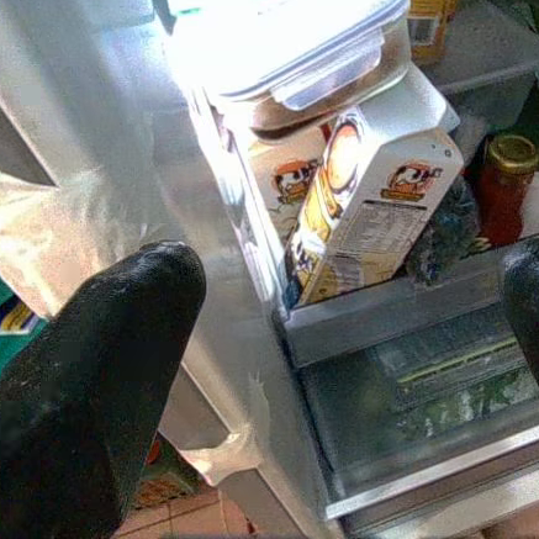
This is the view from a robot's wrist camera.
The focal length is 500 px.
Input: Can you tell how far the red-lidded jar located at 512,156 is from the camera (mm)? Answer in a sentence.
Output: Along the camera's viewing axis, the red-lidded jar located at 512,156 is 366 mm out.
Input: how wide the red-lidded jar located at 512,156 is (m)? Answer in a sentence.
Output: The span of the red-lidded jar located at 512,156 from edge to edge is 0.036 m.
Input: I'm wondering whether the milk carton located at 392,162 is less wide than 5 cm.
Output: No.
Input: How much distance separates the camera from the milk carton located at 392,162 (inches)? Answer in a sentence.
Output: Looking through the camera, the milk carton located at 392,162 is about 12.2 in away.
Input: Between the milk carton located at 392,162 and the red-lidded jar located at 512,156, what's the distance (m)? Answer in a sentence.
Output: The straight-line distance between the milk carton located at 392,162 and the red-lidded jar located at 512,156 is 0.112 m.
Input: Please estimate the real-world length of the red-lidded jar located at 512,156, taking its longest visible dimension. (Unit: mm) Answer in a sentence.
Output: The longest measurement of the red-lidded jar located at 512,156 is around 94 mm.
